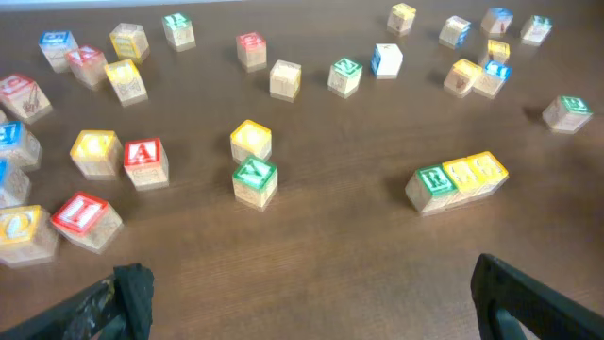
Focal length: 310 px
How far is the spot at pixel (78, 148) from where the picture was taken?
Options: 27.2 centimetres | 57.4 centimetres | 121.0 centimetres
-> 27.2 centimetres
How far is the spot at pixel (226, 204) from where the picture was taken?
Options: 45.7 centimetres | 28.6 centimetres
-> 28.6 centimetres
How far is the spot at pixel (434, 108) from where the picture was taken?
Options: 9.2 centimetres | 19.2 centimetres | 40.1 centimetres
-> 40.1 centimetres
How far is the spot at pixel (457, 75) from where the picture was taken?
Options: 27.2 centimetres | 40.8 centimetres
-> 40.8 centimetres
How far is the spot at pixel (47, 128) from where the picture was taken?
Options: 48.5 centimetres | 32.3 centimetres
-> 32.3 centimetres
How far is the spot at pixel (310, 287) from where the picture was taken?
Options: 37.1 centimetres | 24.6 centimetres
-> 24.6 centimetres
